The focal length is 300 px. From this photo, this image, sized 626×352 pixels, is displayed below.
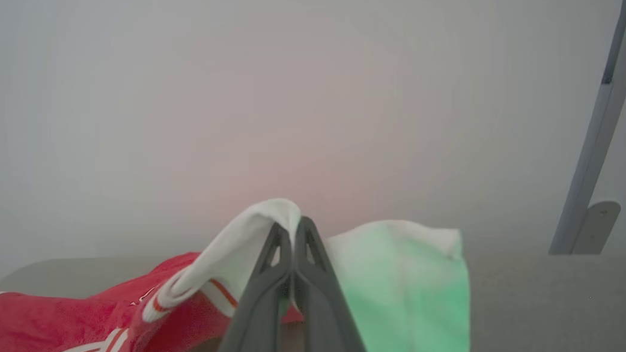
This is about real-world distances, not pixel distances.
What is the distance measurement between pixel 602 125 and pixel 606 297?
215 mm

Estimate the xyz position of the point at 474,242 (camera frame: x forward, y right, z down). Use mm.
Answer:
(445, 231, 96)

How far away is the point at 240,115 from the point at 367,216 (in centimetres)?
22.3

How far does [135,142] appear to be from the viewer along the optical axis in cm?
38.4

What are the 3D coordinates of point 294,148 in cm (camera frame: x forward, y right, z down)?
(37.5, -2.4, -3.5)

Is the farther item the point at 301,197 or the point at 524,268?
the point at 301,197

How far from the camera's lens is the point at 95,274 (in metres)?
0.443

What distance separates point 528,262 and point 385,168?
0.562 ft

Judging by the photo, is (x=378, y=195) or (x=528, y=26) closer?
(x=528, y=26)

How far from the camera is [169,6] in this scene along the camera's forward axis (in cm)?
29.1

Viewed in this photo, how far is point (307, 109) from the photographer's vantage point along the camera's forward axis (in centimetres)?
34.7

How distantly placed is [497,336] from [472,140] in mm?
205

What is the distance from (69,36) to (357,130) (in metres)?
0.353

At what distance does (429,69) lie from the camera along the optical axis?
0.315 m

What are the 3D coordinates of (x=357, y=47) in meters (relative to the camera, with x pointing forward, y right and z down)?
(0.307, 0.045, -0.131)

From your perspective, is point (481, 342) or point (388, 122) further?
point (388, 122)

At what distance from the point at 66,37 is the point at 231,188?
26.8cm

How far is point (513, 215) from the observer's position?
1.369ft

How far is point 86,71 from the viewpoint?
1.087 ft

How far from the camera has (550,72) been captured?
31.7 cm

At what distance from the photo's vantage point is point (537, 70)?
316mm
